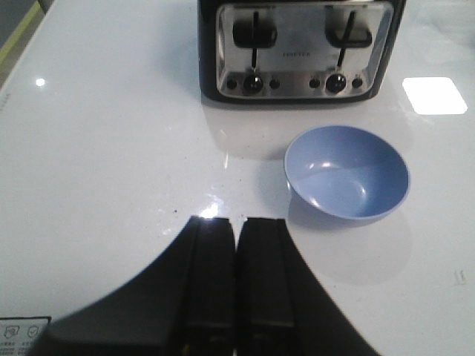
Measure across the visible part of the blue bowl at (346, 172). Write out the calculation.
Real size ~ 13.2 cm
Edge pixels: (287, 152), (407, 192)
Size in pixels = sqrt((407 - 287)**2 + (192 - 152)**2) = 126 px
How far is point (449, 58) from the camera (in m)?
0.624
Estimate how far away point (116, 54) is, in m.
0.633
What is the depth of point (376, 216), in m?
0.358
